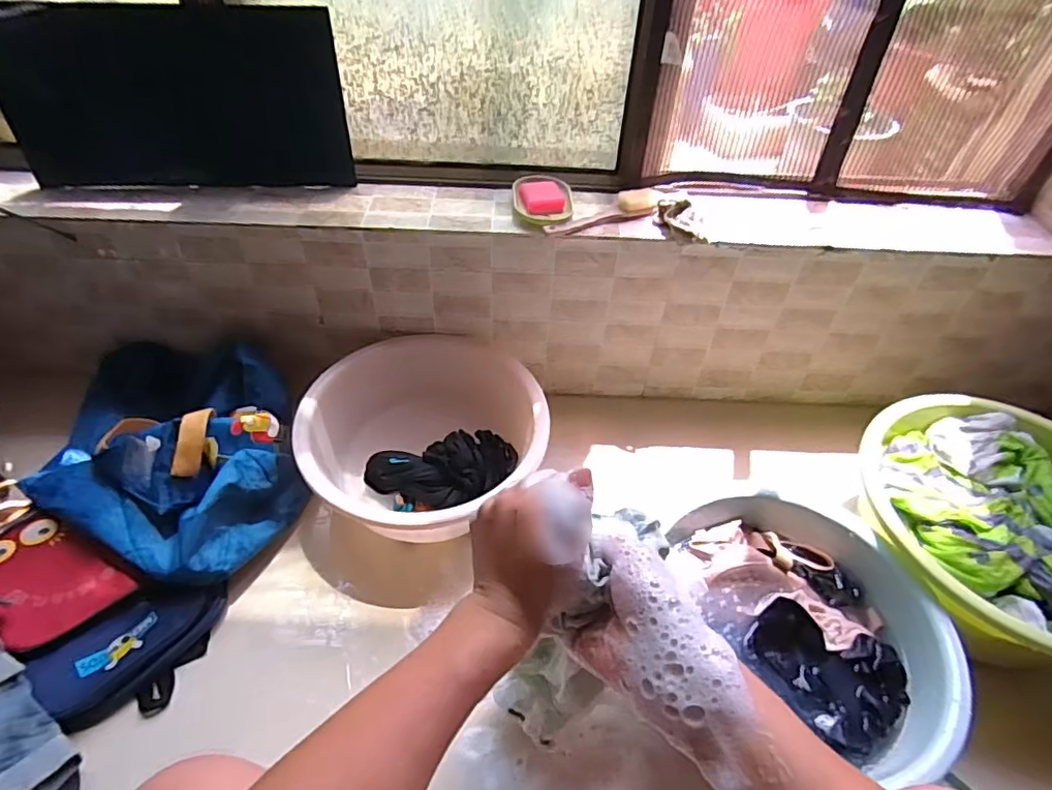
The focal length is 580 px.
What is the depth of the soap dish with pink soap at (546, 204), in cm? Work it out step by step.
Edge pixels: (512, 200), (572, 200)
True span parallel to the image plane ≈ 9.7 cm
Span in the image = 572 − 512 = 60 px
Distance from the camera = focal length × true span / span in the image = 580 × 9.7 / 60 = 93.8 cm
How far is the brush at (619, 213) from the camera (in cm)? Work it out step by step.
Edge pixels: (543, 228), (660, 201)
True span parallel to the image plane ≈ 18.8 cm
Span in the image = √((660 − 543)² + (228 − 201)²) = 120 px
Distance from the camera = focal length × true span / span in the image = 580 × 18.8 / 120 = 90.9 cm
